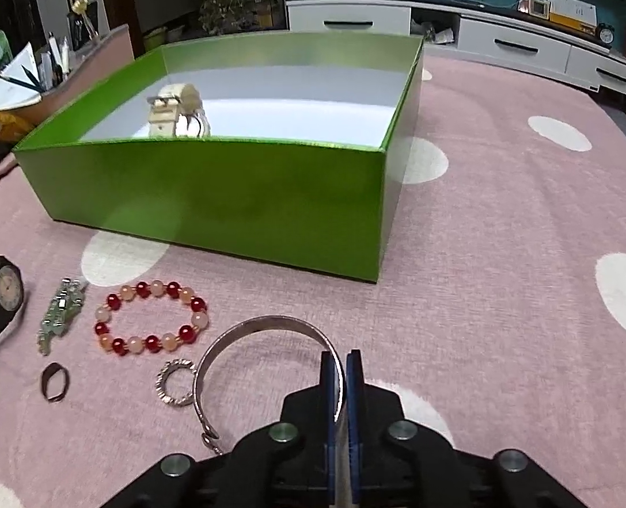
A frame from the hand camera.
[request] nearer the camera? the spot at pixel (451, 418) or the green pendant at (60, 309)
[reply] The spot at pixel (451, 418)
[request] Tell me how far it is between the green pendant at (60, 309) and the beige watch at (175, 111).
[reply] 14.8 cm
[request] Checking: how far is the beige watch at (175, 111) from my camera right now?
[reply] 21.8 cm
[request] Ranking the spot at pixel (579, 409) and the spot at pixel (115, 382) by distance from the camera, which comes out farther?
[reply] The spot at pixel (115, 382)
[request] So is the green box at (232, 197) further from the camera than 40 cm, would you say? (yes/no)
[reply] No
